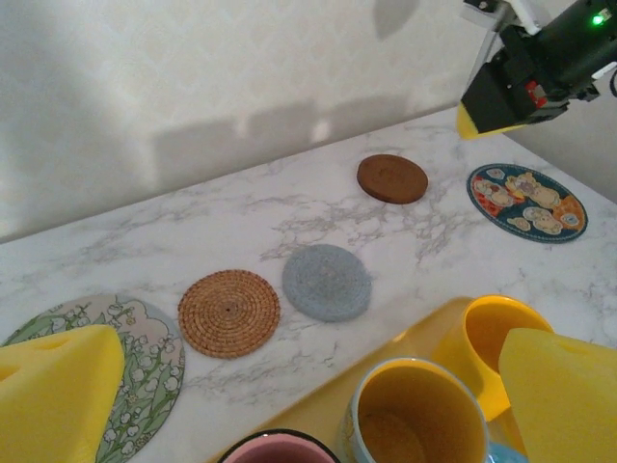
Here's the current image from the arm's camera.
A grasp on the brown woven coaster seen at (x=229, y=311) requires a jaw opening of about 10.6 cm.
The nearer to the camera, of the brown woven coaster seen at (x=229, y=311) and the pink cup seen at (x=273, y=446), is the pink cup.
